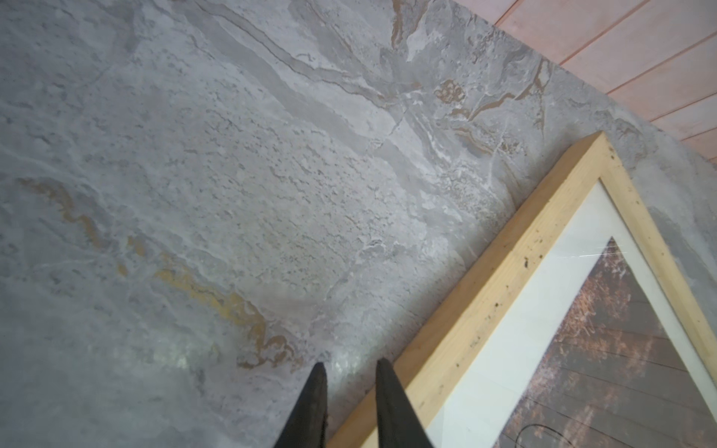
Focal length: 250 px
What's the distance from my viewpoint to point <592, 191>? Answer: 19.0 centimeters
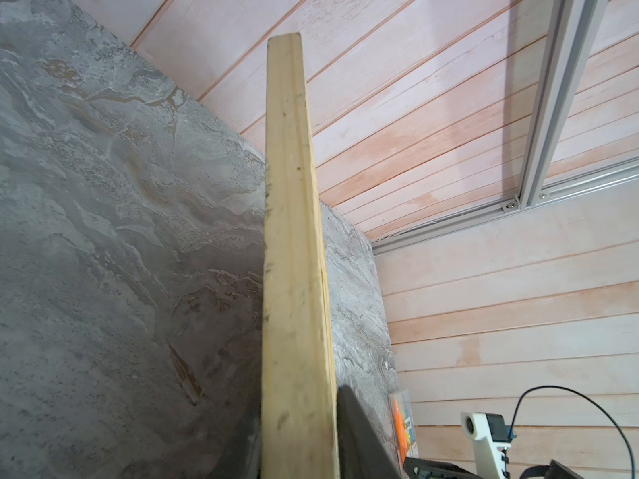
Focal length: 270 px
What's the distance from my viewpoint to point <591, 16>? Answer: 28.0 centimeters
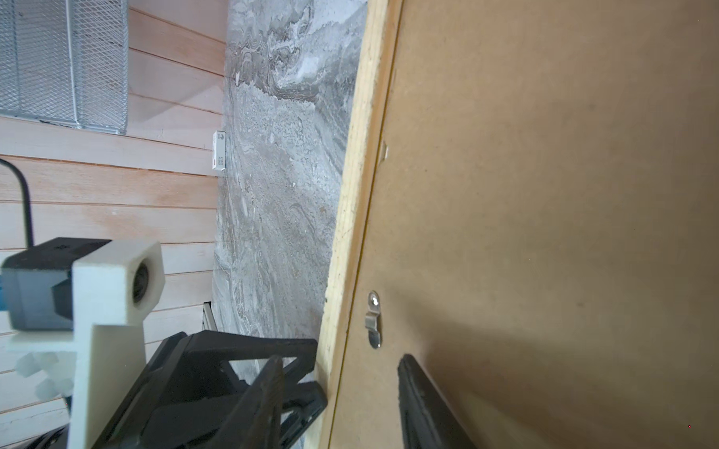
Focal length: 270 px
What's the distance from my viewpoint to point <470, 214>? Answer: 8.9 centimeters
